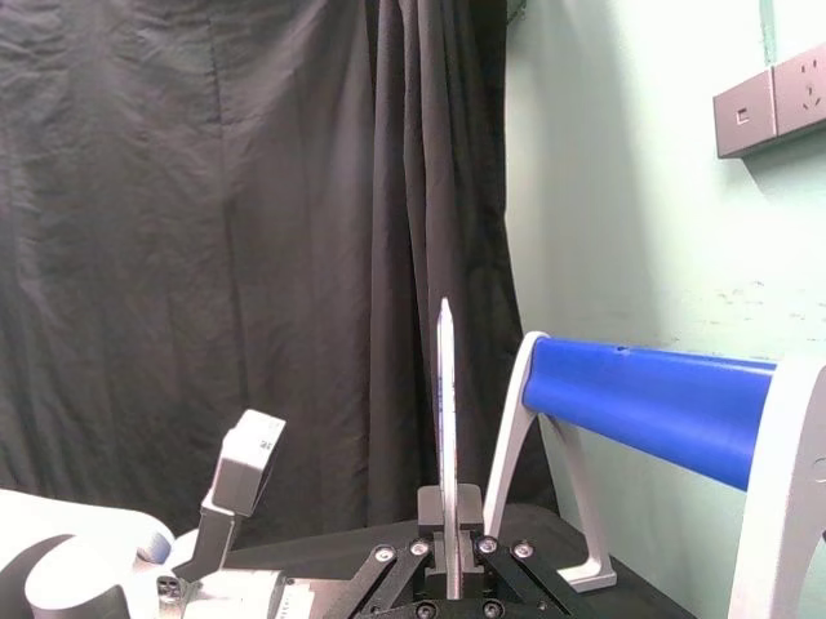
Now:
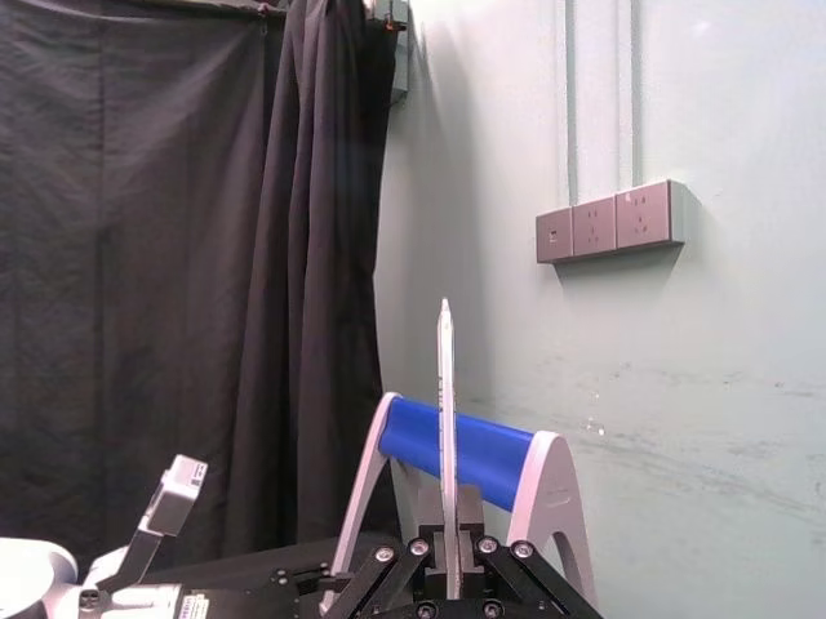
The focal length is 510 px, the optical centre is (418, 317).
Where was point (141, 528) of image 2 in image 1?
[206, 504]
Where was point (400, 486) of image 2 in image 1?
[553, 448]
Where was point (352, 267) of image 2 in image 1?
[479, 206]
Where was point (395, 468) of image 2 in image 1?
[545, 427]
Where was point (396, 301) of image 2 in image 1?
[533, 244]
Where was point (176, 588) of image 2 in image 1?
[274, 574]
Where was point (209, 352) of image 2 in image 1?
[339, 315]
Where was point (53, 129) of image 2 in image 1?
[177, 109]
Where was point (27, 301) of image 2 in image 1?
[173, 278]
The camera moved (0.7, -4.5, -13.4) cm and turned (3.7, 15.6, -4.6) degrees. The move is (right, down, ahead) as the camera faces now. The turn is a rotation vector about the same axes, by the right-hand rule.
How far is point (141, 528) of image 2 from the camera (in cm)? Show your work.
Match in image 1: (206, 504)
Lens distortion: small
Without the rotation = (206, 504) rotated by (-3.7, -15.6, 4.6) degrees = (-13, 553)
Disparity in x = -13 - 141 = -154 px
Pixels from centre = -13 - 418 = -431 px
Depth = (focal length * move right - pixels from centre * move ahead) / disparity = (510 * 0.7 - (-431) * (-13.4)) / (-154) = (357 - 5775.4) / (-154) = -5418.4 / (-154) = 35.2 cm
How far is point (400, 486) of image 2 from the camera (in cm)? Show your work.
Match in image 1: (553, 448)
Lens distortion: small
Without the rotation = (553, 448) rotated by (-3.7, -15.6, 4.6) degrees = (400, 484)
Disparity in y = 484 - 486 = -2 px, too small to triangulate
Depth by eye ≈ 132.5 cm
